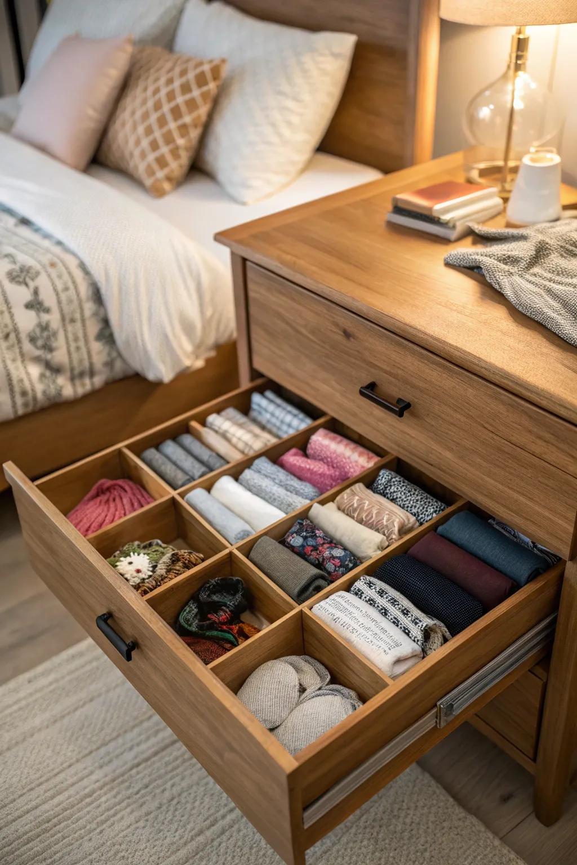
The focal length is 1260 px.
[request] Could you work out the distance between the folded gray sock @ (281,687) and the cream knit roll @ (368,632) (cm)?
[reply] Approximately 16.2 centimeters.
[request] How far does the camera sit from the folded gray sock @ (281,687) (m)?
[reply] Approximately 1.990 meters.
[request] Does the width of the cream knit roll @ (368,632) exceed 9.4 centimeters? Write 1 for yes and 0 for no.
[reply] 0
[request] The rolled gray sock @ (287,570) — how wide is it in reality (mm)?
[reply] Approximately 60 millimeters.
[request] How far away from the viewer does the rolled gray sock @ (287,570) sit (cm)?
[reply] Approximately 212.9 centimeters.
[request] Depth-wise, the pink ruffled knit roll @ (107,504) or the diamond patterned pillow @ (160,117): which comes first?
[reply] The pink ruffled knit roll.
